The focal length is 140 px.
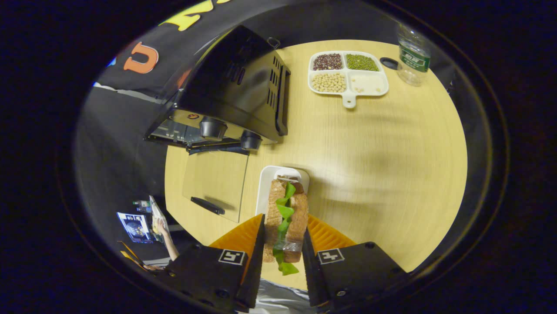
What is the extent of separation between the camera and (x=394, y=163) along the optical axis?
0.538 ft

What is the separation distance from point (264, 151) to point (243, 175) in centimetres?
7.9

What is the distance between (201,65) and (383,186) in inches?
11.87

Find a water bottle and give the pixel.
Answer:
(413, 57)

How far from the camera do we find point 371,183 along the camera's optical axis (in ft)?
0.59

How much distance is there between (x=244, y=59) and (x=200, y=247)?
0.24 meters

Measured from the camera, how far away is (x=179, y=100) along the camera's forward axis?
9.1 centimetres

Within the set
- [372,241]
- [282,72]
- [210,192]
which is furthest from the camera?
[210,192]

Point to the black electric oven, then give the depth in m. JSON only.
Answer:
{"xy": [234, 93], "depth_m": 0.142}

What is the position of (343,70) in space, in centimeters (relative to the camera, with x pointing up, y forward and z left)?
(19.9, 20.0, -12.6)

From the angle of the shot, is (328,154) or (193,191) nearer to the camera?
(328,154)

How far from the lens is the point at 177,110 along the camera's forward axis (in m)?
0.10

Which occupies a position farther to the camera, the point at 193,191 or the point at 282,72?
the point at 193,191

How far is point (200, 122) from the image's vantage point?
13.4 centimetres

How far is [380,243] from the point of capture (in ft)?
0.49

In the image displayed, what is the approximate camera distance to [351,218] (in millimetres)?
186

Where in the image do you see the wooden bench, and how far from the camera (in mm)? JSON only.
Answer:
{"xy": [383, 174], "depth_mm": 172}

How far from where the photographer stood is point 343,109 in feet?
0.70

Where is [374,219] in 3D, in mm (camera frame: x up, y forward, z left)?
(-109, 167, -153)

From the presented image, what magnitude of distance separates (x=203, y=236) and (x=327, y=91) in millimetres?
597

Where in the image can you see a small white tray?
[267,185]
